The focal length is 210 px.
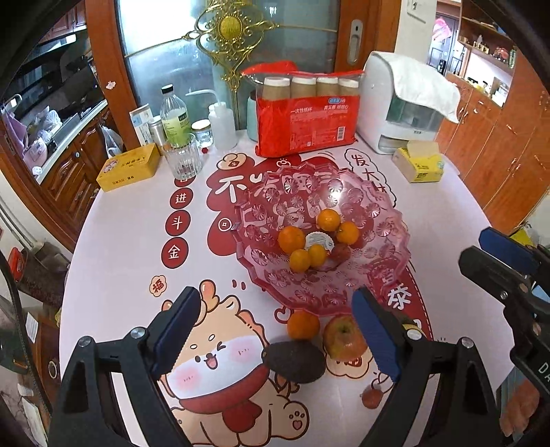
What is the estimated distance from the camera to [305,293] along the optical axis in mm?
270

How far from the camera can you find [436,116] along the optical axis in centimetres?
41.1

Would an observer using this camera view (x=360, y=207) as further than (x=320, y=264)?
Yes

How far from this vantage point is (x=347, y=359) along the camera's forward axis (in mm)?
225

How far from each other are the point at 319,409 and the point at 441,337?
24.4cm

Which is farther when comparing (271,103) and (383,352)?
(271,103)

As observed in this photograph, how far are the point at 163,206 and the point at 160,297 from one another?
20.6cm

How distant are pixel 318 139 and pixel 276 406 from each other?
0.555m

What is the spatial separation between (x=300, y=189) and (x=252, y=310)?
23.2 cm

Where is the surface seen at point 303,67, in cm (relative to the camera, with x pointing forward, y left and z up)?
(47.3, -8.6, 48.3)

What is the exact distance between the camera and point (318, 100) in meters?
0.404

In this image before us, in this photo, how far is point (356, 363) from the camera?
0.814 ft

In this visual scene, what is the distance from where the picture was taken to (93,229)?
38.1 cm

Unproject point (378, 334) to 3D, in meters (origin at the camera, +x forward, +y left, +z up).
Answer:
(0.077, -0.046, -0.044)

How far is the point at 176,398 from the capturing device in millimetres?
213

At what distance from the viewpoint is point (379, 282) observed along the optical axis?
263mm

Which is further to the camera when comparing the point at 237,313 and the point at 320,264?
the point at 320,264

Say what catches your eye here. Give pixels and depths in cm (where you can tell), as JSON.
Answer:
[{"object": "pink glass fruit bowl", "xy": [384, 237]}, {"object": "yellow tin", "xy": [128, 166], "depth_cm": 43.3}, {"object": "sealed cup", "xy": [319, 239], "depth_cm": 36.4}, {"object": "apple", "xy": [343, 339], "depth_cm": 22.5}, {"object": "dark avocado", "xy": [294, 360], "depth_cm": 21.4}, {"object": "drinking glass", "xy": [183, 160]}]
